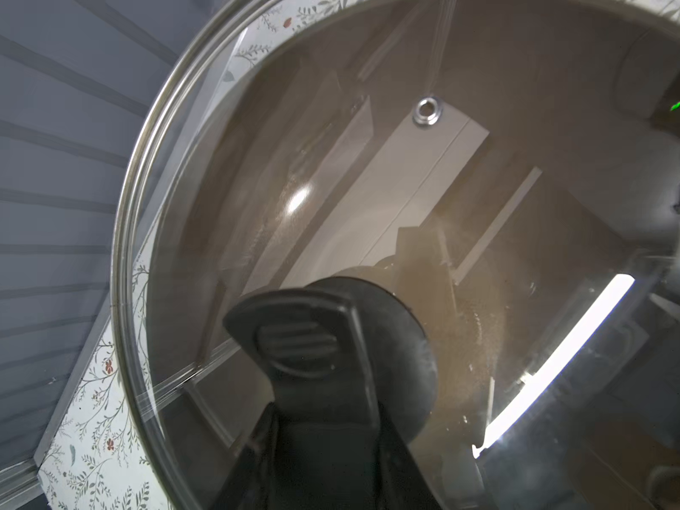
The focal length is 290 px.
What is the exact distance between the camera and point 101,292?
36.9cm

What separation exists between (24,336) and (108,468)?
0.609ft

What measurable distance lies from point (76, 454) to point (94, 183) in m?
0.355

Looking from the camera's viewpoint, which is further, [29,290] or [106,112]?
[29,290]

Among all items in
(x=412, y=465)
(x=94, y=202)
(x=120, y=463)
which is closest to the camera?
(x=412, y=465)

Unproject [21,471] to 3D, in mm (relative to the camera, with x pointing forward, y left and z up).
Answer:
(439, 528, -336)

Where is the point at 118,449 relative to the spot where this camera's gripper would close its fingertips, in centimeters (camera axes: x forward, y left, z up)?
(24.3, 27.0, -17.6)

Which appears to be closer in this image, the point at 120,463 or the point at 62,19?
the point at 62,19

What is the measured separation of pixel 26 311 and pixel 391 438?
439 millimetres

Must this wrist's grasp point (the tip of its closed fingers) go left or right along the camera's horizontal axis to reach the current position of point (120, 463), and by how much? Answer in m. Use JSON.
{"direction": "left", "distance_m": 0.268}

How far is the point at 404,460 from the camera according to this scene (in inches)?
2.72

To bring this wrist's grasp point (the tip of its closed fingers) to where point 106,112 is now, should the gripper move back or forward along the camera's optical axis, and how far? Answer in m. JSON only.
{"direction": "forward", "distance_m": 0.156}

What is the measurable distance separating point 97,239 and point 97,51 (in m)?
0.192

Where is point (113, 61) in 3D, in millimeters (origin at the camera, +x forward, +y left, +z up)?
(233, 196, 157)

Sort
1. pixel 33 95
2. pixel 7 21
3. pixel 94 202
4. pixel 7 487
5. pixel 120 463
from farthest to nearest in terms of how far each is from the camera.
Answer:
pixel 7 487
pixel 120 463
pixel 94 202
pixel 33 95
pixel 7 21

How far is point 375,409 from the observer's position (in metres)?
0.076

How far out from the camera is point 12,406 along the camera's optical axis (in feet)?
1.203

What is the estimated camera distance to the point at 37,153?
230mm

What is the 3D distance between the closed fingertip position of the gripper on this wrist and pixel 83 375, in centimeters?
44.6

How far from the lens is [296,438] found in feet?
0.257

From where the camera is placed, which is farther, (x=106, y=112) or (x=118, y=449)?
(x=118, y=449)

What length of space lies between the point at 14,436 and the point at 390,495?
2.107 ft

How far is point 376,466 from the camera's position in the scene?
7.3 cm

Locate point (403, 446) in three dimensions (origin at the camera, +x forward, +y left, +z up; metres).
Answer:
(0.074, -0.016, -0.046)

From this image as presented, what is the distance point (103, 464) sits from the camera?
350mm

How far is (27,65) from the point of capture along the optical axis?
19.6 cm

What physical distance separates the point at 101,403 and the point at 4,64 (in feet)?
1.158
